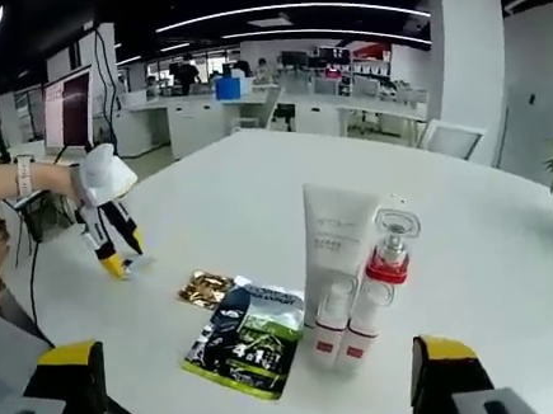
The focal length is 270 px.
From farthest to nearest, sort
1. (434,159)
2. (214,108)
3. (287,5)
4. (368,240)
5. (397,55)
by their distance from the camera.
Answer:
(397,55) → (287,5) → (214,108) → (434,159) → (368,240)

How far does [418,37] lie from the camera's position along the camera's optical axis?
3.94 metres

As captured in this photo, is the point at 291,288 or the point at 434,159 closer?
the point at 291,288

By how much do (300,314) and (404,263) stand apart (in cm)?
16.1

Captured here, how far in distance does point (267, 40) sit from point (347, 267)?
19.199 ft

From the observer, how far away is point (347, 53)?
4.25 metres

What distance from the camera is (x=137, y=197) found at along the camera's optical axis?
2.066ft

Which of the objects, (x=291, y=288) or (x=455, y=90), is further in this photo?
(x=455, y=90)

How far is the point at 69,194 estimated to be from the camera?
29.4 centimetres

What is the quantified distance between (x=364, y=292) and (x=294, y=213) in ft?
1.16

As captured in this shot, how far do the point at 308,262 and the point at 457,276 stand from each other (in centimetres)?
30.7

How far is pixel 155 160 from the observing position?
129.36 inches

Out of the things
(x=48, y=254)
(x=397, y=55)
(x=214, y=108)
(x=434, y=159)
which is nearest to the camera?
(x=48, y=254)

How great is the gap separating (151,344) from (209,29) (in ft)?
19.88

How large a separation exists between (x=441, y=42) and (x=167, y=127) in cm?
367.1

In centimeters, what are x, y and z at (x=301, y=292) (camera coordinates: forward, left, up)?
(35.1, -3.6, -11.6)

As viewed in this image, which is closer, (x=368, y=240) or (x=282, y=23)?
(x=368, y=240)

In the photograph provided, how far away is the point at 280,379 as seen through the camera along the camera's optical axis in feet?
0.77

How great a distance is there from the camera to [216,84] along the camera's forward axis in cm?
280.3

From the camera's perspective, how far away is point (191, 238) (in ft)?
1.54

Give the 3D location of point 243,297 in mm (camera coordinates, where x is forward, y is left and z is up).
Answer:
(341, 43, -121)

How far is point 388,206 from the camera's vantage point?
566 mm

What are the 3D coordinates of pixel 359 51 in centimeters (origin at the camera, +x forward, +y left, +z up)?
(449.1, -167.0, 308.5)
